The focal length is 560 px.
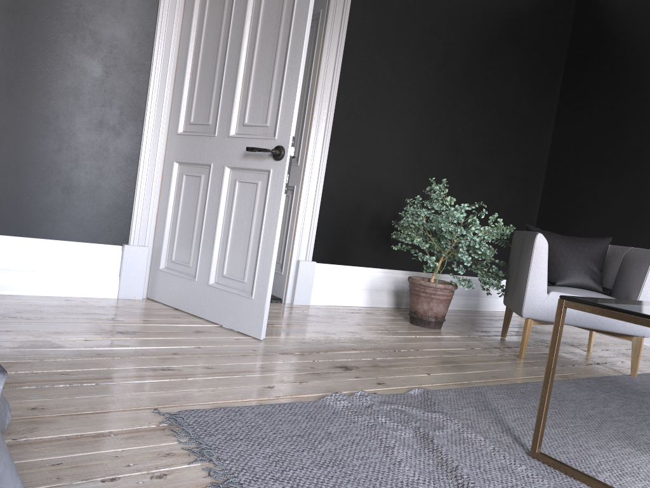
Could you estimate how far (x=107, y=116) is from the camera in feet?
11.0

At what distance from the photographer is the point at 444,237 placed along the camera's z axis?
14.1 ft

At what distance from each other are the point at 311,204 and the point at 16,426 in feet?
9.60

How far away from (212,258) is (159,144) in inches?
34.2

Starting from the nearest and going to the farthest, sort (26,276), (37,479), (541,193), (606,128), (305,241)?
(37,479) < (26,276) < (305,241) < (606,128) < (541,193)

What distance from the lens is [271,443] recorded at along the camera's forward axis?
67.0 inches

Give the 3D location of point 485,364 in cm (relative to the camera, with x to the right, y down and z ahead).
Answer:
(93, 63, 324)

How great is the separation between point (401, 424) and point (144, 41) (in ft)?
8.93

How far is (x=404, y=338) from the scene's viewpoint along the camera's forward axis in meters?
3.64

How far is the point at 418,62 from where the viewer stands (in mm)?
4681

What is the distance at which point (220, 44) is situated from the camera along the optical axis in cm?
329

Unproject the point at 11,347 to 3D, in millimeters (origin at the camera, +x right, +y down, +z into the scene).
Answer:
(-1255, 367, 2250)

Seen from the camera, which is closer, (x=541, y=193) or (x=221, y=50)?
(x=221, y=50)

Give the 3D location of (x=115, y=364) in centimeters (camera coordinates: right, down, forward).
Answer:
(-83, 43, 223)

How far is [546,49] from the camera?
562 centimetres

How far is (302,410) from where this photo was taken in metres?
2.02

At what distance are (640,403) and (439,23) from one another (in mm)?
3364

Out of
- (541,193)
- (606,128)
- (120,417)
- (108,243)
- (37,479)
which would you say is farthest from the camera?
(541,193)

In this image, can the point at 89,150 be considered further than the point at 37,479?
Yes

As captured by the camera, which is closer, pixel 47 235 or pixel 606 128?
pixel 47 235

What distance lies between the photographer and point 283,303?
4.25m

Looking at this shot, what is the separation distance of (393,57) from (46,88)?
2.60 meters

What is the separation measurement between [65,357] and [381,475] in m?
1.36
